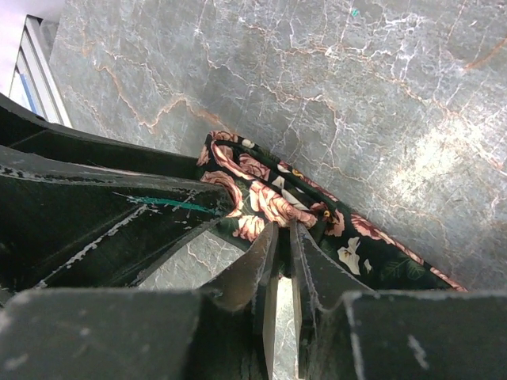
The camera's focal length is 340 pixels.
Sideways, where's the cloth at <274, 193> compared to the fingertips? 0.004 meters to the left
In the direction the fingers point, how far is the cloth at <274, 193> ahead of the jaws? about 0.011 meters
